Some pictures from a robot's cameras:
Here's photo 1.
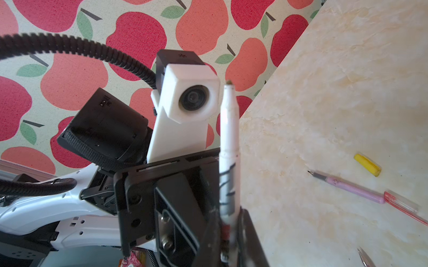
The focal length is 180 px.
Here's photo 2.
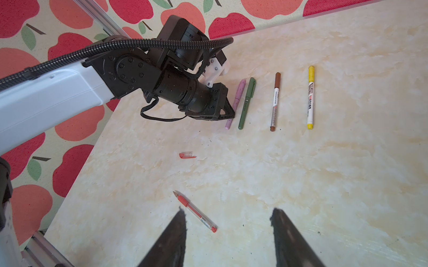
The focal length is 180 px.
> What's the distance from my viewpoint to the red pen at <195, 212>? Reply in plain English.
The red pen at <195, 212> has a depth from the camera of 39 cm.
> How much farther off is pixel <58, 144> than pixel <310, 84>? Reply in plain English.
Along the viewing axis, pixel <58, 144> lies beyond pixel <310, 84> by 33 cm.
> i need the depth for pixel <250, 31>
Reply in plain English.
Measured from the camera, pixel <250, 31> is 58 cm away.
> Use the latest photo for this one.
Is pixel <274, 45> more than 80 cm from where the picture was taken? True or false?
False.
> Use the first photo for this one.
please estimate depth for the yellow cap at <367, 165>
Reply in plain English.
Seen from the camera, the yellow cap at <367, 165> lies at a depth of 27 cm.
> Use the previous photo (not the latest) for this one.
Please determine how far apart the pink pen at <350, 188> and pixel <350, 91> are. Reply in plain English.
The segment joining the pink pen at <350, 188> and pixel <350, 91> has a length of 19 cm.
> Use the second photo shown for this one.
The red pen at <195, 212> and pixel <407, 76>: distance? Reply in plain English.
The red pen at <195, 212> and pixel <407, 76> sit about 47 cm from each other.
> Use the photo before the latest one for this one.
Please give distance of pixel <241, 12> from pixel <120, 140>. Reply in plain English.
The distance separating pixel <241, 12> and pixel <120, 140> is roughly 55 cm.
